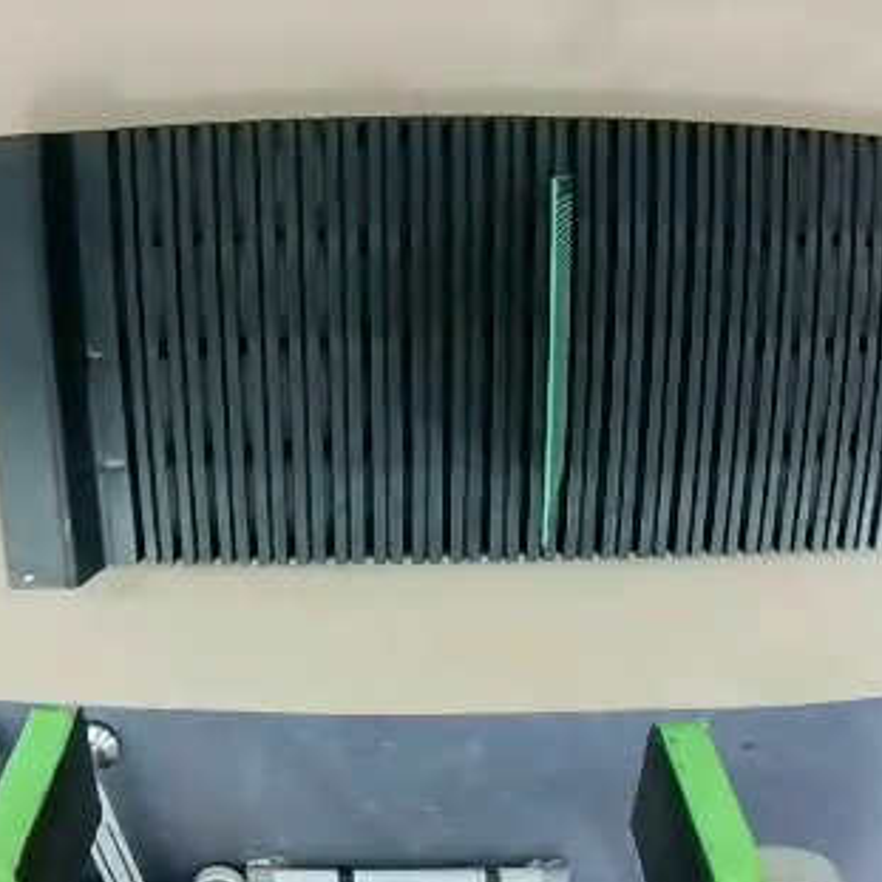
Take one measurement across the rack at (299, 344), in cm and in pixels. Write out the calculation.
Physical size ≈ 17.7 cm
Edge pixels: (547, 117), (561, 556)
Size in the image = √((561 - 547)² + (556 - 117)²) = 439 px
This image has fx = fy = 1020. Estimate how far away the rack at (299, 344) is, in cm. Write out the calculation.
Depth = focal length · physical size / size in the image = 1020 · 17.7 / 439 = 41.1 cm
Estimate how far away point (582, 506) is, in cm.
40.6
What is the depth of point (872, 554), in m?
0.432
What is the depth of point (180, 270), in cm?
38.4
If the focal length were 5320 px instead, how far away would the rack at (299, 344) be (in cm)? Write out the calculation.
Depth = focal length · physical size / size in the image = 5320 · 17.7 / 439 = 214.5 cm
